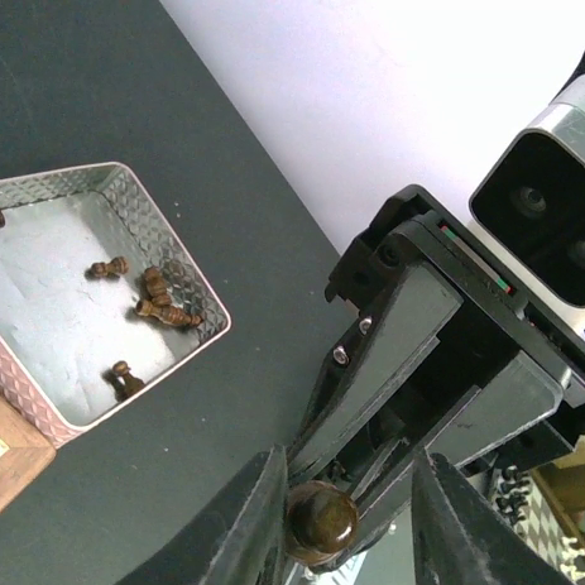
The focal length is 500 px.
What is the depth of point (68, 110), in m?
0.457
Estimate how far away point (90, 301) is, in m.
0.395
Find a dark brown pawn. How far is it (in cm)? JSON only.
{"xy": [322, 514], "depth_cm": 10.0}
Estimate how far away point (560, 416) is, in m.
0.174
